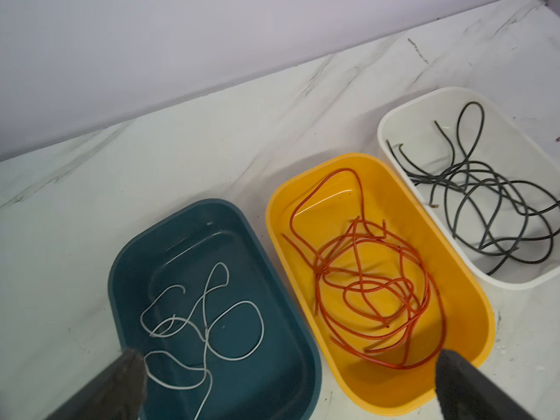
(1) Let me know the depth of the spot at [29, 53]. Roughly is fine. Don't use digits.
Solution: Forty-three centimetres.
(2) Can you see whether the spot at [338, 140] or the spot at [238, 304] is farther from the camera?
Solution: The spot at [338, 140].
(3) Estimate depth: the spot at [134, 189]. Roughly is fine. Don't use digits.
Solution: Forty-six centimetres.
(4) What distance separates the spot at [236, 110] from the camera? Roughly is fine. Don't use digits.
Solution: Fifty centimetres.
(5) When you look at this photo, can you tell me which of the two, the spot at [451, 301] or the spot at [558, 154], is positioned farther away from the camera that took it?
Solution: The spot at [558, 154].
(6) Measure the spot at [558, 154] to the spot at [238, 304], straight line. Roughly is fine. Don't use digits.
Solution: Forty-eight centimetres.
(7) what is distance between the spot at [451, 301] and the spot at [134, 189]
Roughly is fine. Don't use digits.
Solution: Forty-five centimetres.
